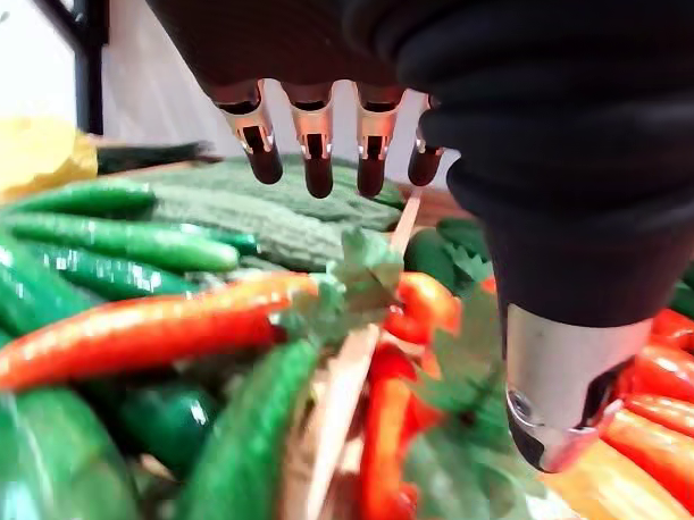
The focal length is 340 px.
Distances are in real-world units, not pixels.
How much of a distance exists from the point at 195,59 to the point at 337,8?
4.1 cm

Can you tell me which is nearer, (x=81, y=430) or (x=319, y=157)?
(x=81, y=430)

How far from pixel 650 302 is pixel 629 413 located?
0.600ft

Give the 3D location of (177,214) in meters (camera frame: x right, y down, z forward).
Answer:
(-0.144, -0.039, 0.298)

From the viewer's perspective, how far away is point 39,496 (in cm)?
9.7

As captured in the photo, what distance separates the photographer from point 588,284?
0.06 metres

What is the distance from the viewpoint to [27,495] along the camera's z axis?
0.10m

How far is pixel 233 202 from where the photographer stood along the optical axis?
0.31 meters

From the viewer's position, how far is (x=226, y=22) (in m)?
0.07

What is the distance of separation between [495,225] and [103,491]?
5.26 inches

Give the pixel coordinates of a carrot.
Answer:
(150,329)

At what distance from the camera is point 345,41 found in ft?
0.23

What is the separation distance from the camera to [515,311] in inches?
2.87

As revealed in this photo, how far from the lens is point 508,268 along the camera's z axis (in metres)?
0.07

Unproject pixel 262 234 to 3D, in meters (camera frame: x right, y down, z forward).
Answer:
(-0.070, -0.021, 0.288)

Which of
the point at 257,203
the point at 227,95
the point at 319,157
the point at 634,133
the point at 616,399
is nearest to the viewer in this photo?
the point at 634,133

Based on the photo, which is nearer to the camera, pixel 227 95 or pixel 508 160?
pixel 508 160

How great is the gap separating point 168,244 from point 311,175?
0.13 m
